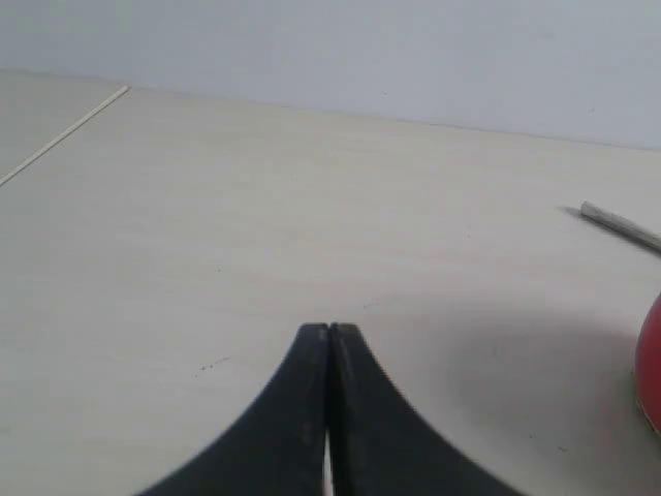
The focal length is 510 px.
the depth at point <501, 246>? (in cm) Approximately 45.9 centimetres.
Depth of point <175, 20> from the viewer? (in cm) The depth is 64.4 centimetres.
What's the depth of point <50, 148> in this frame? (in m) Approximately 0.553 metres.
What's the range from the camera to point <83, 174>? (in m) Approximately 0.512 metres.
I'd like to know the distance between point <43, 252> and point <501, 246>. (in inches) Around 15.2 inches.
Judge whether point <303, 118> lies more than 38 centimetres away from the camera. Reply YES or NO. YES
